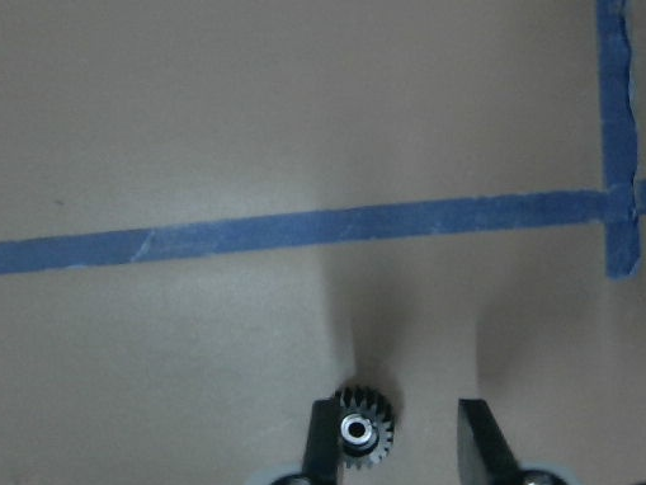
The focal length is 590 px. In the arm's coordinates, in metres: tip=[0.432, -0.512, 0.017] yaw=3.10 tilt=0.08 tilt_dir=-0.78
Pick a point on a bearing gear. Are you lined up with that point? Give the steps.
Bearing gear: pixel (366, 423)
Where the gripper would land: (398, 409)
Gap right in the image: about -0.010 m
Gap up in the image: about -0.002 m
Image right, in the arm's axes = (cos(yaw), sin(yaw)) = (cos(3.10), sin(3.10)) = (-0.999, 0.042)
Image up, in the arm's axes = (-sin(yaw), cos(yaw)) = (-0.042, -0.999)
Move = gap right * image right + gap up * image up = -0.010 * (-0.999, 0.042) + (-0.002) * (-0.042, -0.999) = (0.010, 0.002) m
Target = tip + move = (0.432, -0.512) + (0.010, 0.002) = (0.442, -0.510) m
Length of the move = sqrt(0.010^2 + 0.002^2) = 0.010 m
Lined up (within 0.02 m)? 0.010 < 0.02, so yes
